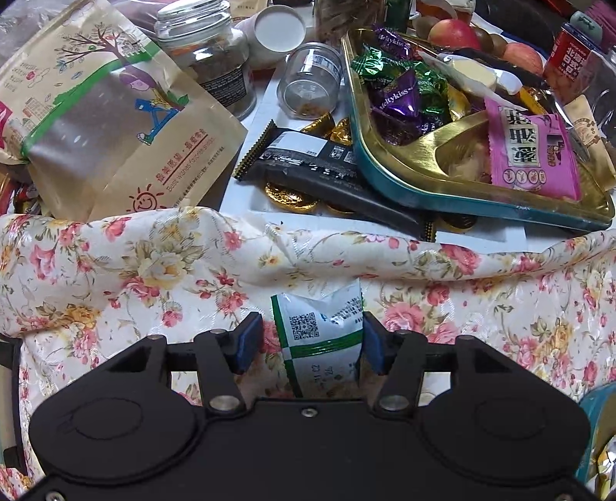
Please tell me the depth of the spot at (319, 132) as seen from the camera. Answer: 21.0 cm.
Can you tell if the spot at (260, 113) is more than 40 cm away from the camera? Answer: No.
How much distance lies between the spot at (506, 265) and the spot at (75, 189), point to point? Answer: 26.2 cm.
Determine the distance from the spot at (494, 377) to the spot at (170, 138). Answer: 20.0 cm.
